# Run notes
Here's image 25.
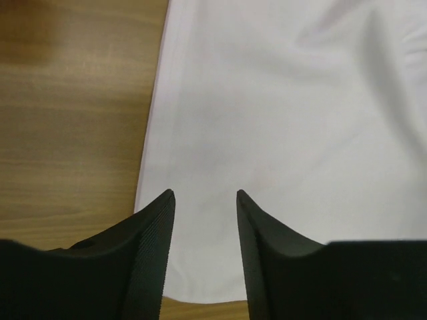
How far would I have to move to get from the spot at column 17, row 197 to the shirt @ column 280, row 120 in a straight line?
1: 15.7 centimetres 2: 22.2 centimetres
2
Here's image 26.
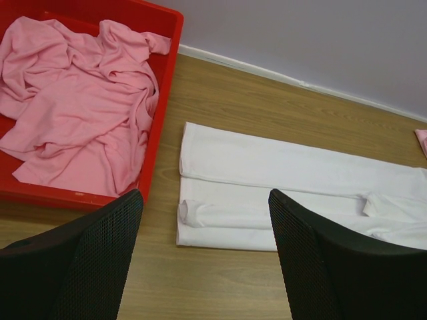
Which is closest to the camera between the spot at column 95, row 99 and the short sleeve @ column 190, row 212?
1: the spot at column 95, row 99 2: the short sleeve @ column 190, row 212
2
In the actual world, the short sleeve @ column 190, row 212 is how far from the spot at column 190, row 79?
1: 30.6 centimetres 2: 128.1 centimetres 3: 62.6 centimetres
1
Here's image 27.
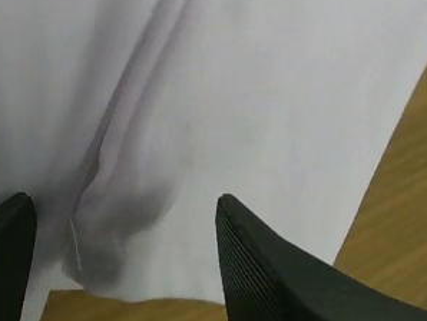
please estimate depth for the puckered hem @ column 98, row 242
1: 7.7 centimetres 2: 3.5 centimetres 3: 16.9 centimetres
3
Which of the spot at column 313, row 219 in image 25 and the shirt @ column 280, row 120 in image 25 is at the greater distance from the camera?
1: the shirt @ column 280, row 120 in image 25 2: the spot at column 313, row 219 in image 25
2
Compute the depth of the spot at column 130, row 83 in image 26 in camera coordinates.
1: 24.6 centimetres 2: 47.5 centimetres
2
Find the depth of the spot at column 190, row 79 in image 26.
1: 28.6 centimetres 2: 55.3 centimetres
2
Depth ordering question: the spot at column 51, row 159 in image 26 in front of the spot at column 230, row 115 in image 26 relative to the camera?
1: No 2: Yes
2
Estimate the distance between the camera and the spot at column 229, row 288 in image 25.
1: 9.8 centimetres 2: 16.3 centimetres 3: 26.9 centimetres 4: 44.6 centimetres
3
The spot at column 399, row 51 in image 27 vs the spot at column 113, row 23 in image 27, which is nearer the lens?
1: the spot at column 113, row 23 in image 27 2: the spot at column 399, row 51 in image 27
1
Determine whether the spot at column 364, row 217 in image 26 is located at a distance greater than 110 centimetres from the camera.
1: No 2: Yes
1
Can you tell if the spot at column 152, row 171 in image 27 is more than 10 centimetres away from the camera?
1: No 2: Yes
2
